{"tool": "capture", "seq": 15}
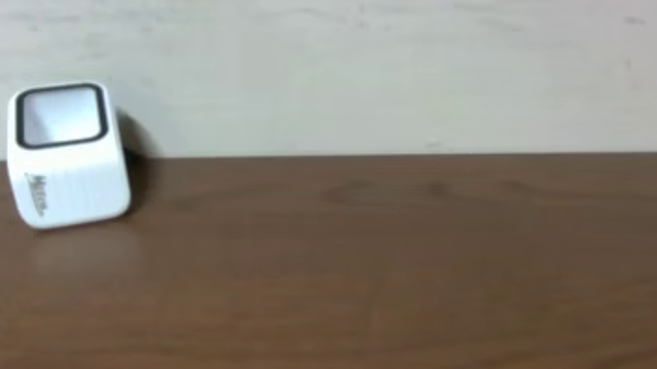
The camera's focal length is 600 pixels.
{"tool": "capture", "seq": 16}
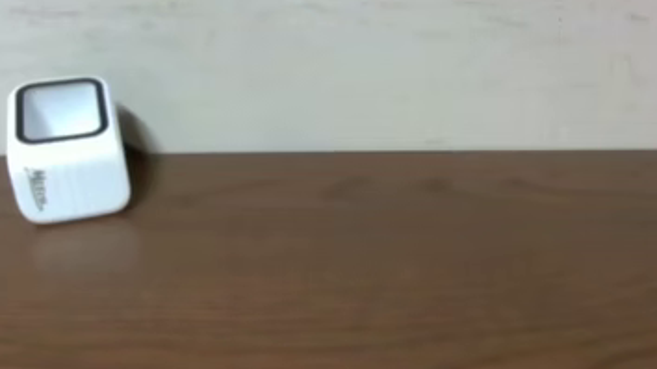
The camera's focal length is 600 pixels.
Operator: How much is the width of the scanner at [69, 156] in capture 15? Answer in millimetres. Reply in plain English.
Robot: A grasp on the scanner at [69, 156] in capture 15 requires a jaw opening of about 85 mm.
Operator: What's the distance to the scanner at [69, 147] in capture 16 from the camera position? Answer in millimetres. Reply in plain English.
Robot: The depth of the scanner at [69, 147] in capture 16 is 476 mm.
